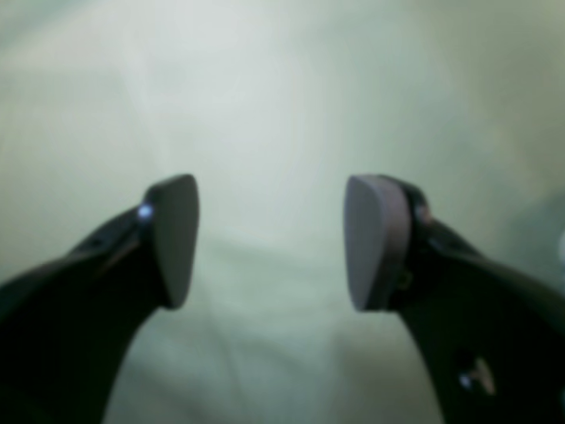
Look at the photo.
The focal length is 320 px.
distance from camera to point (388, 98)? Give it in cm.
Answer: 24.4 cm
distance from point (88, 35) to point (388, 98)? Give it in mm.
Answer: 346 mm
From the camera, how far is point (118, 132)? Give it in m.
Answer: 0.324 m
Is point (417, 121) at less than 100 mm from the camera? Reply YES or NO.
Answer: NO
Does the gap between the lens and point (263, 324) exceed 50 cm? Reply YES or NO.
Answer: NO
